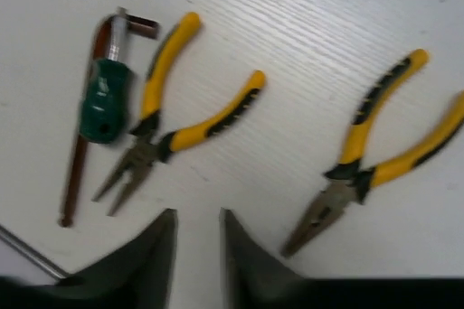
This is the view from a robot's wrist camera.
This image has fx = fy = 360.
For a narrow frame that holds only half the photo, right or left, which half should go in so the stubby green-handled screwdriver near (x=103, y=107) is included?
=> left
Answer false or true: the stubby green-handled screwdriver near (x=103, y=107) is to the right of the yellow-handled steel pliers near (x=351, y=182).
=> false
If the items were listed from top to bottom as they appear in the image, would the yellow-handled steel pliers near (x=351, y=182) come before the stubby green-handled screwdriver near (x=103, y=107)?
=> no
